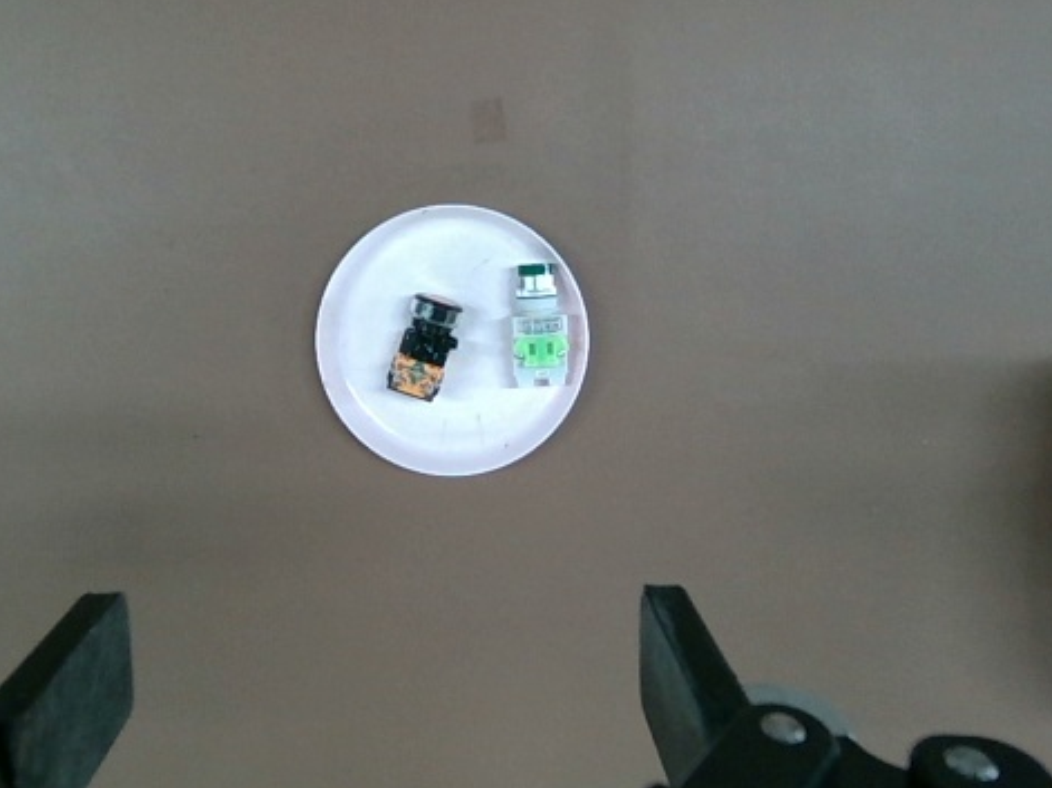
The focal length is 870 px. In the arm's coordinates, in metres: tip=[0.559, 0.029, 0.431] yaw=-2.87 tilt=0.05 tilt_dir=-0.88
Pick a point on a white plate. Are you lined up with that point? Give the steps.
White plate: pixel (483, 407)
Where the gripper would land: (443, 349)
Gap right in the picture ≈ 0.026 m
Gap up in the picture ≈ -0.044 m
Picture right, in the arm's axes = (cos(yaw), sin(yaw)) = (cos(-2.87), sin(-2.87)) = (-0.963, -0.268)
Picture up, in the arm's axes = (-sin(yaw), cos(yaw)) = (0.268, -0.963)
Move = gap right * picture right + gap up * picture up = 0.026 * (-0.963, -0.268) + (-0.044) * (0.268, -0.963) = (-0.037, 0.035) m
New position = tip + move = (0.559, 0.029) + (-0.037, 0.035) = (0.522, 0.064) m
Distance to move = sqrt((-0.037)^2 + 0.035^2) = 0.051 m
Lined up (within 0.02 m)? 0.051 >= 0.02, so no
